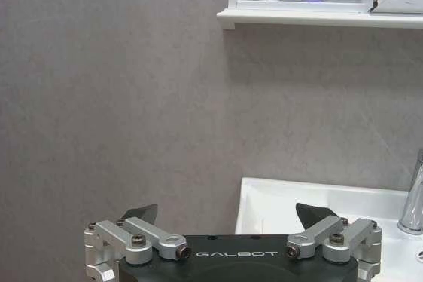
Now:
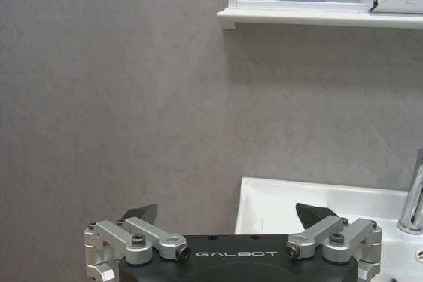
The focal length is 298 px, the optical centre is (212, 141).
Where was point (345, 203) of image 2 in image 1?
[345, 203]
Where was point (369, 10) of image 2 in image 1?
[369, 11]
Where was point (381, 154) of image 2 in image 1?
[382, 155]
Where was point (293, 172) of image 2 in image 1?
[293, 172]
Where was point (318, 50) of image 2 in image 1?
[317, 51]
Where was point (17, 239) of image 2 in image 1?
[17, 239]
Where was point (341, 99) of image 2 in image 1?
[341, 100]
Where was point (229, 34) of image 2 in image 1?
[229, 34]
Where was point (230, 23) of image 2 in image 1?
[230, 24]
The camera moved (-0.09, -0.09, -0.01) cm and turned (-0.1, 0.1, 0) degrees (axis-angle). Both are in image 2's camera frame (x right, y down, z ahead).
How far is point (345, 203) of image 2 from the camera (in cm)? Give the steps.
In image 1: (345, 203)
Lens distortion: small
Corrected for the turn = (345, 203) rotated by (0.1, -0.1, 0) degrees = (344, 202)
Shift in x = 344 − 345 = -1 px, too small to triangulate
Depth by eye ≈ 72.1 cm
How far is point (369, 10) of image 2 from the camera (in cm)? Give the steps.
In image 1: (369, 11)
Lens distortion: small
Corrected for the turn = (369, 11) rotated by (0.1, -0.1, 0) degrees = (368, 11)
Shift in x = 368 − 369 = -1 px, too small to triangulate
Depth by eye ≈ 56.1 cm
